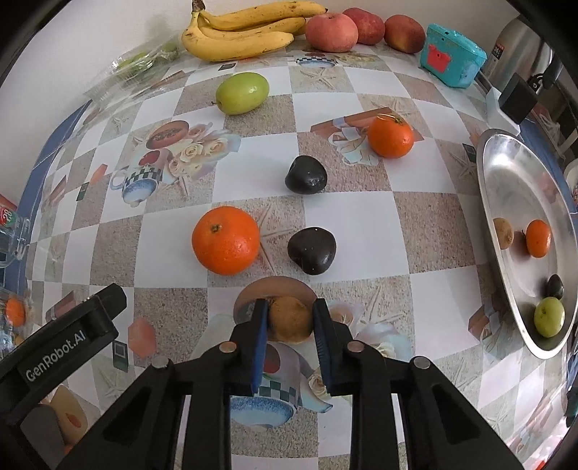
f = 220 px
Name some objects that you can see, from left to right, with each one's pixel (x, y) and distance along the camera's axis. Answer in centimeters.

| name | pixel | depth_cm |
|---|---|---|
| green fruit | [241, 93] | 15.2 |
| dark black fruit | [306, 175] | 13.3 |
| dark black fruit | [313, 249] | 12.0 |

